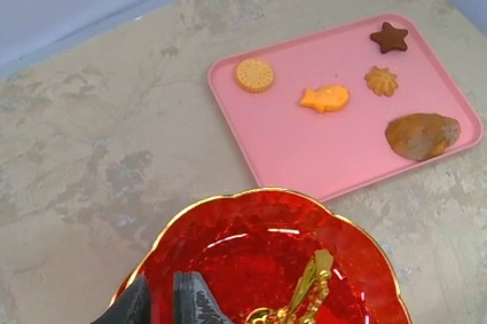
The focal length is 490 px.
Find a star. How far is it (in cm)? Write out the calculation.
Location: (390, 38)
Edges: (369, 37), (406, 37)
Size in pixels = 406 - 369 = 37 px
Physical size ≈ 5.0 cm
Depth = focal length * physical size / size in pixels = 490 * 5.0 / 37 = 66.2 cm
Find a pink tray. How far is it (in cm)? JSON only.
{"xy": [344, 144], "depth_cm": 59.7}
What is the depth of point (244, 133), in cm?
59.4
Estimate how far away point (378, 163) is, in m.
0.591
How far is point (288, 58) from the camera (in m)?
0.642
